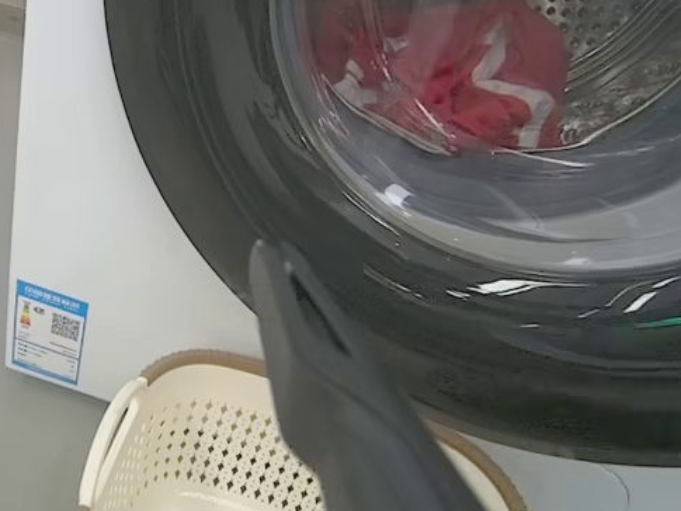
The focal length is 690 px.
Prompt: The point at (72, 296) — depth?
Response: Somewhere near 53.1 centimetres.

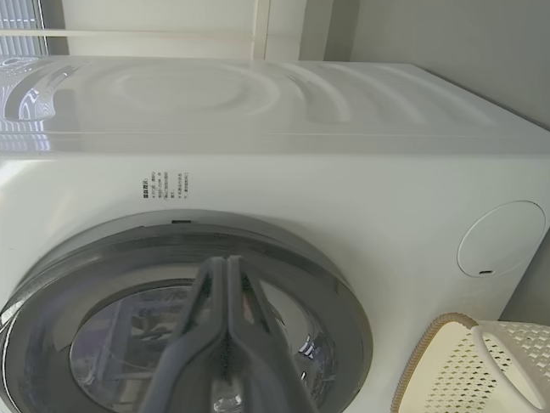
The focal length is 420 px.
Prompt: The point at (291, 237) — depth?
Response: Somewhere near 42.7 centimetres.

